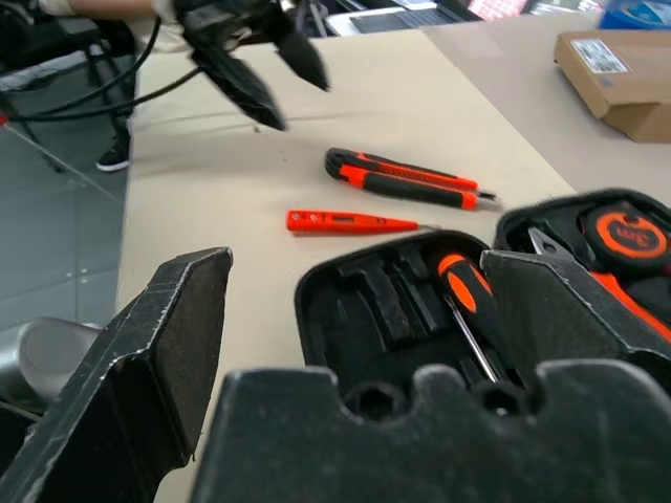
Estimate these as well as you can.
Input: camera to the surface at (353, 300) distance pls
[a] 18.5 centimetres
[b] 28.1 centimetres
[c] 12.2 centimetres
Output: b
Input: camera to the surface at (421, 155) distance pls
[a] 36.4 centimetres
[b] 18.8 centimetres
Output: a
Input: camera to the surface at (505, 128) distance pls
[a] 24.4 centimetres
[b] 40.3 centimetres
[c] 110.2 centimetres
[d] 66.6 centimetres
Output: b
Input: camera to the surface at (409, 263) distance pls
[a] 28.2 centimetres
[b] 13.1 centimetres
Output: a
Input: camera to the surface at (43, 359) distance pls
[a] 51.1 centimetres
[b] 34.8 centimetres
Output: b
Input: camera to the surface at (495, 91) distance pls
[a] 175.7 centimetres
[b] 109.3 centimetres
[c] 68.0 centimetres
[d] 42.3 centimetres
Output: d
